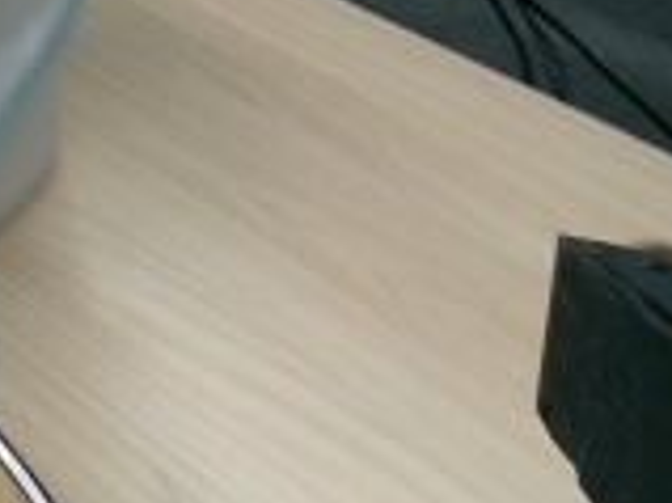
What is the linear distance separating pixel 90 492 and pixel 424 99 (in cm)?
27.7

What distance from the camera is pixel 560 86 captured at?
160.4 cm

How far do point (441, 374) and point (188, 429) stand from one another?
0.102m

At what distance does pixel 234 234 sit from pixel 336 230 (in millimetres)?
45

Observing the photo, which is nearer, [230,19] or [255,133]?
[255,133]

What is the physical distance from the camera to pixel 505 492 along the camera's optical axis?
0.336m

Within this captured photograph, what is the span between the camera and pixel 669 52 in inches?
67.79

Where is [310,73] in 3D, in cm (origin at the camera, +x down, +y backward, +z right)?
(-9.4, -49.1, -1.5)

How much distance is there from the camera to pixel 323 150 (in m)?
0.449

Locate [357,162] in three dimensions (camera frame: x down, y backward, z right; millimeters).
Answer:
(-42, -446, 8)

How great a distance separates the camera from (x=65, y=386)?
13.07 inches

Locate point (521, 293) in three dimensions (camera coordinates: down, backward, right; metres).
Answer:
(0.018, -0.403, 0.075)

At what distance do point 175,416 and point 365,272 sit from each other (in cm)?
10.8

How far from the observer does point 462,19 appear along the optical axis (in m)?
1.709

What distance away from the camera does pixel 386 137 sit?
1.518 feet

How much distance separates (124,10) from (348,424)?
0.286 meters

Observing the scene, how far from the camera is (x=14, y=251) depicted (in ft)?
1.222

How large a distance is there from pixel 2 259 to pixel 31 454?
9.5 cm

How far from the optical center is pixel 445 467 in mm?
338
